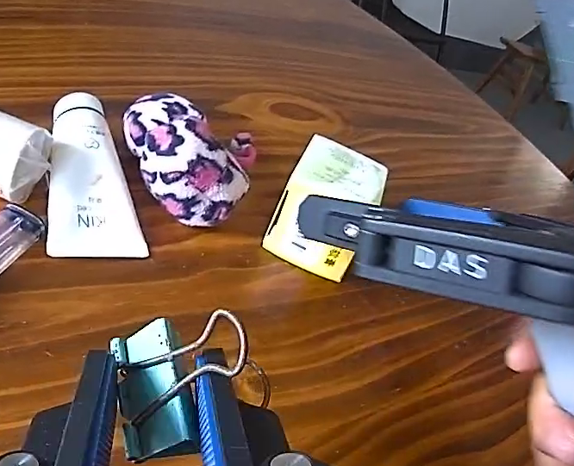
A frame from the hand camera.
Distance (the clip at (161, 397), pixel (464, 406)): 18 cm
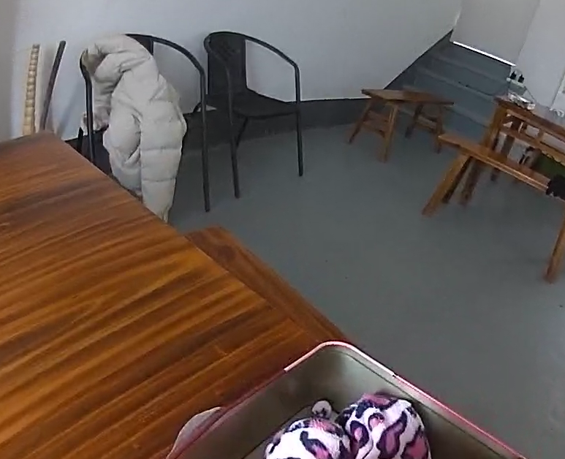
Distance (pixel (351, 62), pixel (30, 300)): 328 cm
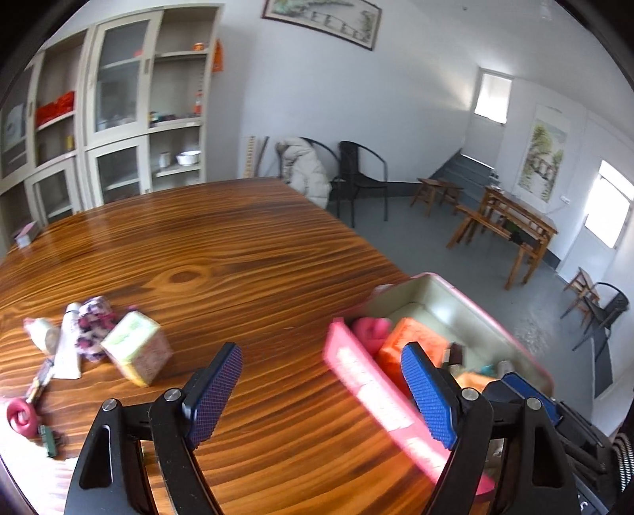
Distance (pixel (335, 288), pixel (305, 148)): 167 cm
